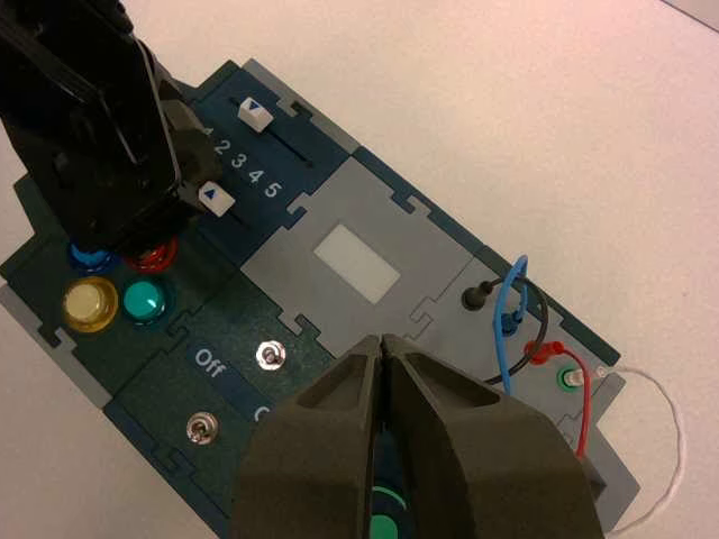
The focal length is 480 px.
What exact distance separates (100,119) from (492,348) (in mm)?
221

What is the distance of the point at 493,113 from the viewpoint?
344mm

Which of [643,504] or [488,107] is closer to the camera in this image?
[643,504]

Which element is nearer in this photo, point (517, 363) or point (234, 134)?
point (517, 363)

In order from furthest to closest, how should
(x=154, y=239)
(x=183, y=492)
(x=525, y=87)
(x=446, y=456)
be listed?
(x=525, y=87)
(x=183, y=492)
(x=154, y=239)
(x=446, y=456)

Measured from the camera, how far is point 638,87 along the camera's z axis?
1.075 ft

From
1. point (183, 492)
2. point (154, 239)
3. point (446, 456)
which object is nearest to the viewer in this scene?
point (446, 456)

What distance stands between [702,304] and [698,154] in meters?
0.10

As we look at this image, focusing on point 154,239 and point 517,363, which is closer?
point 154,239

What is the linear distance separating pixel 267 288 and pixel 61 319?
12.2cm

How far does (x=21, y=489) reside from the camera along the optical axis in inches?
12.47

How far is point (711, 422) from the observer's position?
0.28m

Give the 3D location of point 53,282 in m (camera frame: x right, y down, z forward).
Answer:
(-0.184, 0.008, 0.284)

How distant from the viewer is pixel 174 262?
28.4cm

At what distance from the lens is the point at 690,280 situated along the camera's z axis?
0.978 feet

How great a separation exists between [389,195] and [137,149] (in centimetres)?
16.0

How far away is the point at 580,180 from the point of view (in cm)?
31.8

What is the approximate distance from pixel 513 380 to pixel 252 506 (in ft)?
0.74

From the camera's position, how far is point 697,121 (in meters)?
0.32

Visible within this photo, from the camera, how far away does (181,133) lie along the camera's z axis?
0.21 m

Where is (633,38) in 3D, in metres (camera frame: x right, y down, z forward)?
(0.194, -0.164, 0.336)

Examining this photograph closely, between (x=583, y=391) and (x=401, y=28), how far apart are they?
30.4cm

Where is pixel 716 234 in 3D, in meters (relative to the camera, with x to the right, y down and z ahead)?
(0.227, -0.023, 0.304)
